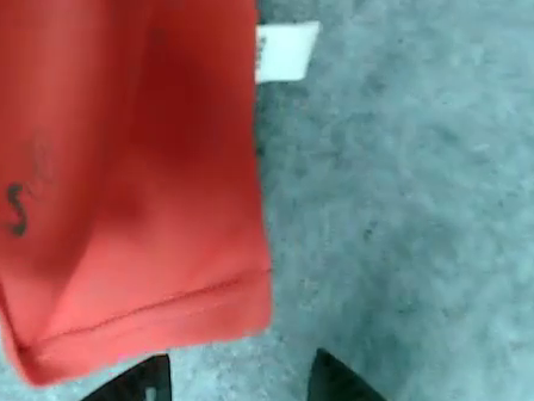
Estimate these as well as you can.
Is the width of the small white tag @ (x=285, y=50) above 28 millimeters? nope
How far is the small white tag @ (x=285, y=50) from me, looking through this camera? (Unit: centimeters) The small white tag @ (x=285, y=50) sits about 12.5 centimeters away.
